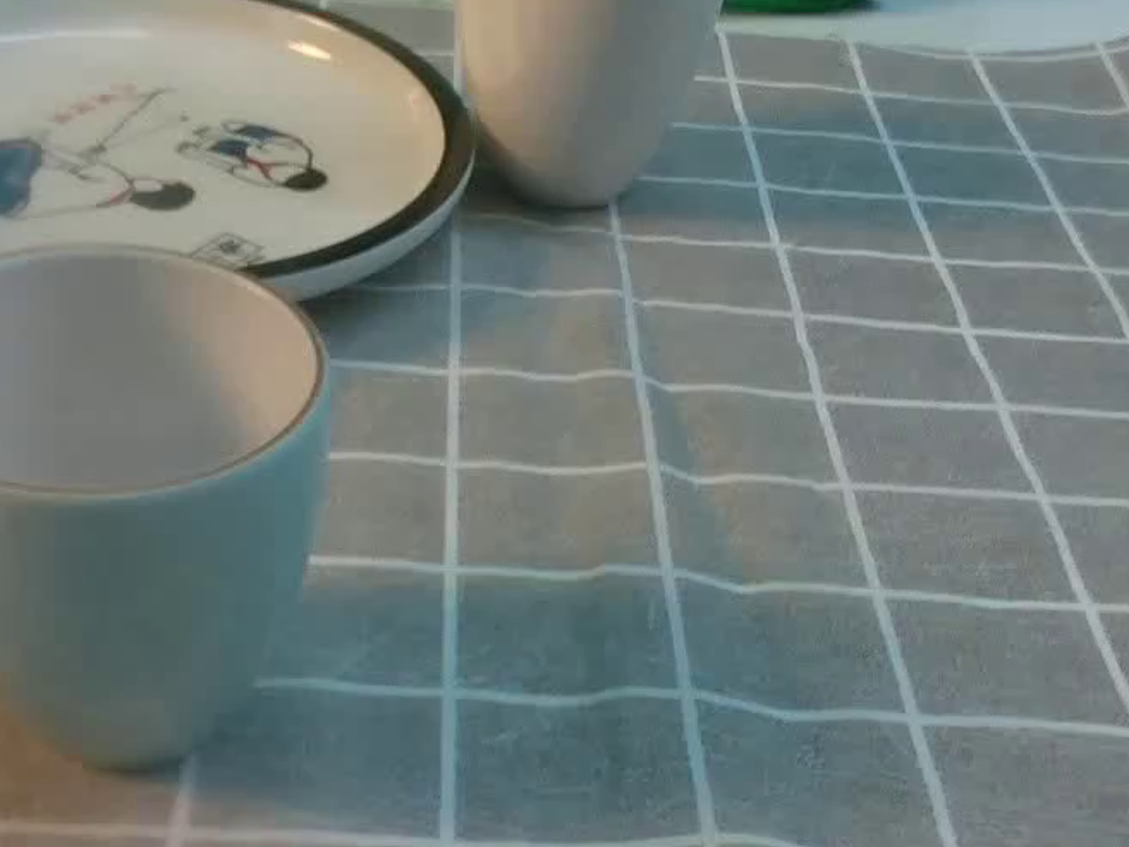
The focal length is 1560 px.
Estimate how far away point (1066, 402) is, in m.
0.423
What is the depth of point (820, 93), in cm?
55.7
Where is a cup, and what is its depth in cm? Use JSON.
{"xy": [93, 502], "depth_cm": 23.1}
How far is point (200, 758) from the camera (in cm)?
29.6
